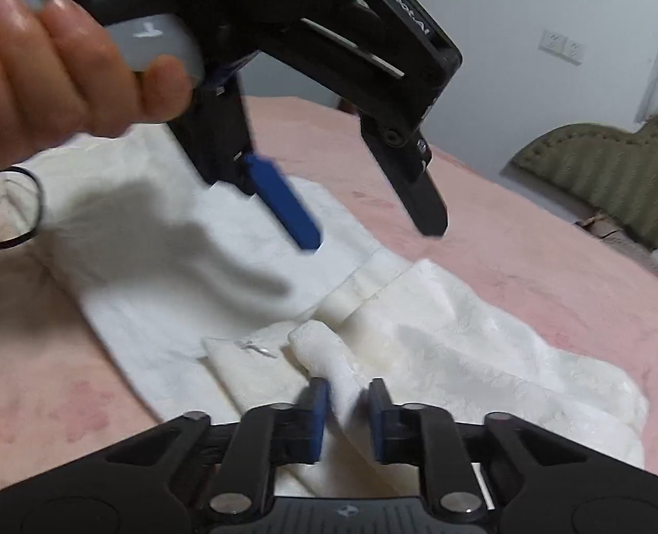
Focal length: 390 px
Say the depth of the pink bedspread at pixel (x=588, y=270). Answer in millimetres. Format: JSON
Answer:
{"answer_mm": 457}
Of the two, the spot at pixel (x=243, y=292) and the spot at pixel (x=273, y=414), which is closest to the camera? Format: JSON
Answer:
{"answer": "spot at pixel (x=273, y=414)"}
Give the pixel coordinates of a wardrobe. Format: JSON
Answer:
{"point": null}
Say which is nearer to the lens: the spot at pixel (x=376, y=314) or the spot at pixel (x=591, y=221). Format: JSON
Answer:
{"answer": "spot at pixel (x=376, y=314)"}
